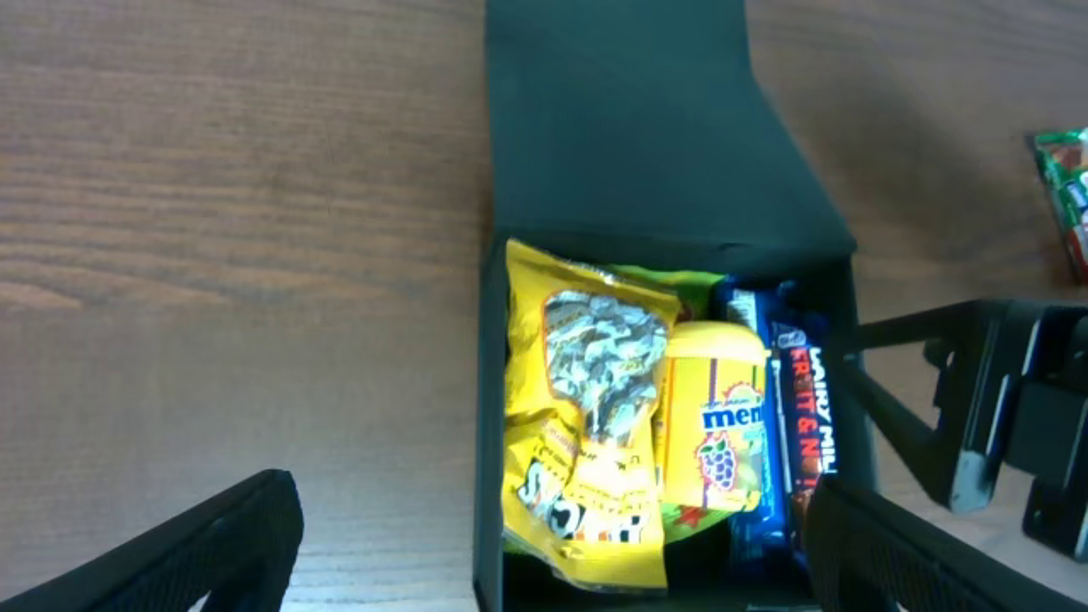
would the yellow snack packet at (711, 427) be more than 3 centimetres across
Yes.
Need the yellow snack packet at (711, 427)'s length. (Unit: cm)
9.2 centimetres.
What distance is the yellow candy bag at (590, 320) from the camera at (cm)?
26.7 centimetres.
